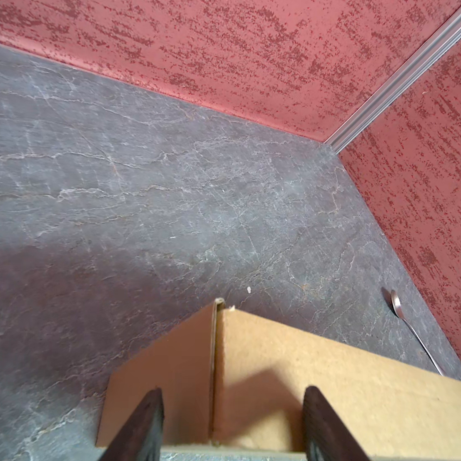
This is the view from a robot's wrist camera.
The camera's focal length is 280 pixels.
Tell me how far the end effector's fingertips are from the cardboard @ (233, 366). About 1.6 centimetres from the cardboard @ (233, 366).
